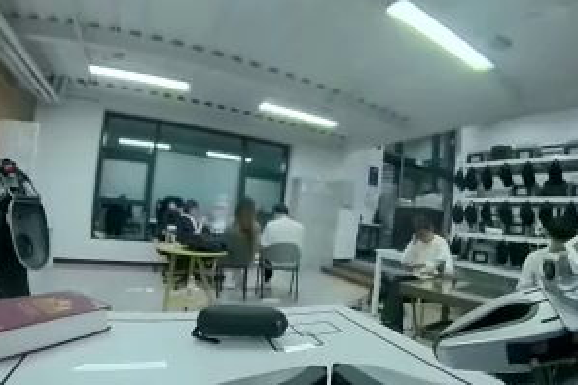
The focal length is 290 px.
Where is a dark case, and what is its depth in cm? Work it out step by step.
Position in the image: (240, 325)
Edges: (195, 321), (287, 321)
Span in pixels = 287 - 195 = 92 px
True span ≈ 16.9 cm
Depth = focal length × true span / span in pixels = 290 × 16.9 / 92 = 53.3 cm
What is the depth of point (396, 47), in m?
2.79
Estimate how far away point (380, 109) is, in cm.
455.8
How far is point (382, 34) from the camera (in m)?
2.60
